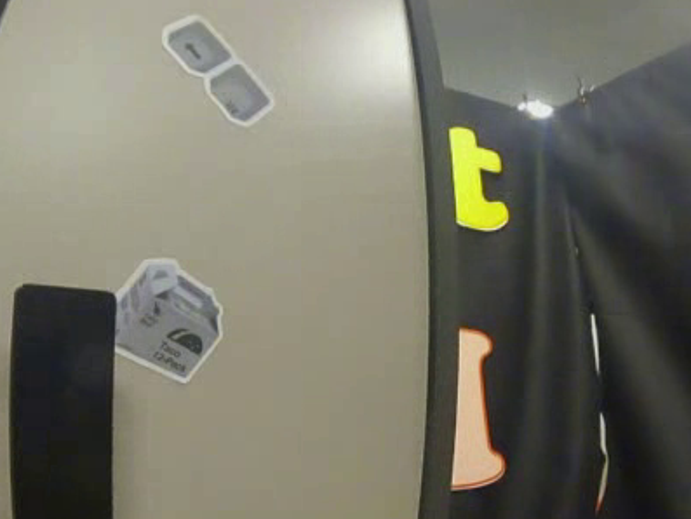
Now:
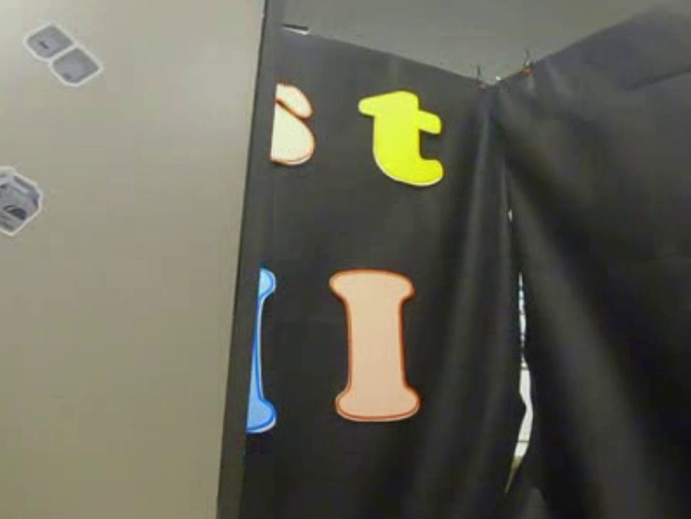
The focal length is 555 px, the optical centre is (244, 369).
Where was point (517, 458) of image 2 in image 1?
[597, 510]
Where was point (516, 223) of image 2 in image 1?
[584, 266]
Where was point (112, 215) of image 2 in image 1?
[286, 333]
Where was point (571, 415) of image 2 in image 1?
[656, 464]
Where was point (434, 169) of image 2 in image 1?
[499, 212]
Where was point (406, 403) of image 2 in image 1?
[493, 466]
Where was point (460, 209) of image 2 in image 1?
[527, 253]
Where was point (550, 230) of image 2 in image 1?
[624, 272]
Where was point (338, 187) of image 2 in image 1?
hidden
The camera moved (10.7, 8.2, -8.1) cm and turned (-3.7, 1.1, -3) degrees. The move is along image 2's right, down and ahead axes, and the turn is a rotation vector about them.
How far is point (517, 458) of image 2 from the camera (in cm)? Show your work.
In image 1: (597, 510)
Lens distortion: too large to triangulate
Depth ≈ 99.8 cm
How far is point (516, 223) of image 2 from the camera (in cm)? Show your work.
In image 1: (584, 266)
Lens distortion: too large to triangulate
Depth ≈ 100.5 cm
